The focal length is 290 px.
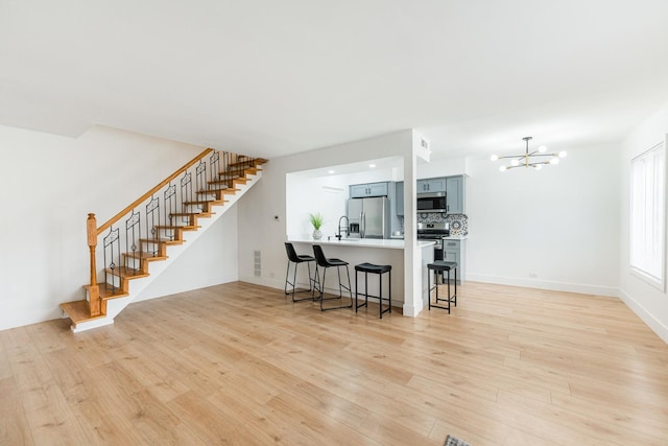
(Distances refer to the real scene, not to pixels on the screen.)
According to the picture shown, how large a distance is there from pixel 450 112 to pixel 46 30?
3.53 metres

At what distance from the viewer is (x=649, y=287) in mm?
3586

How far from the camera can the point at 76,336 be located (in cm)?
342

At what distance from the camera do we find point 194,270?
570 centimetres

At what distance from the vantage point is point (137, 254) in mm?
4859

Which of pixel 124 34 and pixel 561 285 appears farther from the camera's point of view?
pixel 561 285

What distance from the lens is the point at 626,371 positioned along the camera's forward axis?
2535 millimetres

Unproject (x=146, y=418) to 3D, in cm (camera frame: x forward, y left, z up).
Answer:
(199, 130, -136)

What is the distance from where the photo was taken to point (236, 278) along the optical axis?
21.1ft

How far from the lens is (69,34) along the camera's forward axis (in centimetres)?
189

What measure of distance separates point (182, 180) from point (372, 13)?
16.2ft

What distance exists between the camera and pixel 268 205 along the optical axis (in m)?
5.81

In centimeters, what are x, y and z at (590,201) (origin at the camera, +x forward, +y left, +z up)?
(499, -446, 38)

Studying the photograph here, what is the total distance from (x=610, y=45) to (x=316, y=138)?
10.5 feet

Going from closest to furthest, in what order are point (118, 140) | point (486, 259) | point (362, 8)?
point (362, 8), point (118, 140), point (486, 259)

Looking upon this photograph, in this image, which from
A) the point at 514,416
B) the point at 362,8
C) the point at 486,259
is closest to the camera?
the point at 362,8

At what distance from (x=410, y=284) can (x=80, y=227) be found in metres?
4.96

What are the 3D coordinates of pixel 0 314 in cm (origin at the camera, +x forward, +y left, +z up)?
(367, 427, -118)

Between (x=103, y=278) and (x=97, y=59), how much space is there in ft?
12.2

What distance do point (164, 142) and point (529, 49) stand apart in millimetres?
5469

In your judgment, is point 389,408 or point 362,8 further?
point 389,408

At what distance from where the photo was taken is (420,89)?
2.73 m

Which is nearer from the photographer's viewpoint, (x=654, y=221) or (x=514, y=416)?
(x=514, y=416)
